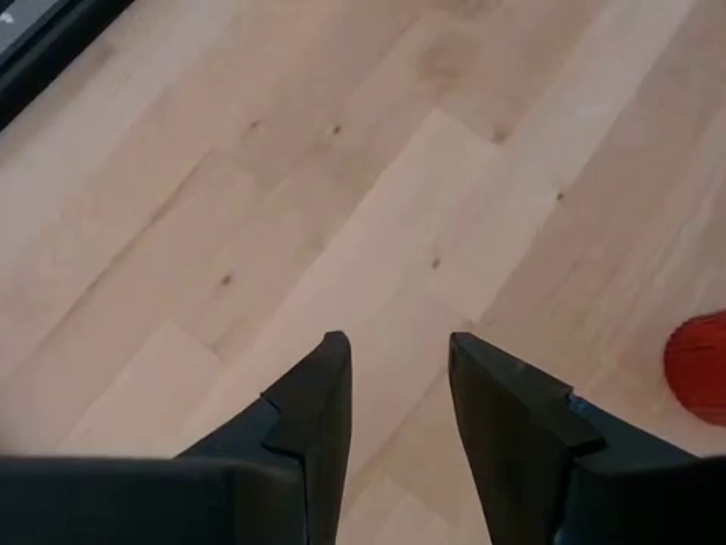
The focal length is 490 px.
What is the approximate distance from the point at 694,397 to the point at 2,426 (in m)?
0.363

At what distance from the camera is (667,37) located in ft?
1.050

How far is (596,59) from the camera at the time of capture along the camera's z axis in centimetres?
31.5

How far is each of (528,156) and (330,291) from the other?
145 mm

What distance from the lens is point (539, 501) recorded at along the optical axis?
0.216 ft

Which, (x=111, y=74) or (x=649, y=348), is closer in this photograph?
(x=649, y=348)

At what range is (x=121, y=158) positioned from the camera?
0.298 m

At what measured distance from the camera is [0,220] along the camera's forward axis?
0.288 meters

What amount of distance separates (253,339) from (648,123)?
0.890 ft

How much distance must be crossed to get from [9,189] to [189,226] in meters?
0.116

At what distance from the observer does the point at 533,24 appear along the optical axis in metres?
0.322

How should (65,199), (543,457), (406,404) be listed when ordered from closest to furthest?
(543,457) → (406,404) → (65,199)

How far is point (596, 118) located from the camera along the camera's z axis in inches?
11.99

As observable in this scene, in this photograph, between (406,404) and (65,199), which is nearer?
(406,404)

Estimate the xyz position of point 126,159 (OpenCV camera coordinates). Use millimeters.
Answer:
(-145, -69, 297)

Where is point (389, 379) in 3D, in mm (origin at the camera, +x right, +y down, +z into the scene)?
(14, 58, 264)

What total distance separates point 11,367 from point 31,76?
0.179m

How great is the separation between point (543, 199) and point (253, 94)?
0.190m

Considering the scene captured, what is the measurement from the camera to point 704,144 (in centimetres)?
30.0

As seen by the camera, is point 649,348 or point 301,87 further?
point 301,87

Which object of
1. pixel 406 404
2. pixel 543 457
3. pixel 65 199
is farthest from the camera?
pixel 65 199

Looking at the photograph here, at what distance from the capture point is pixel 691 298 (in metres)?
0.275

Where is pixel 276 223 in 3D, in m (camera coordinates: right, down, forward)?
(-0.051, -0.029, 0.287)
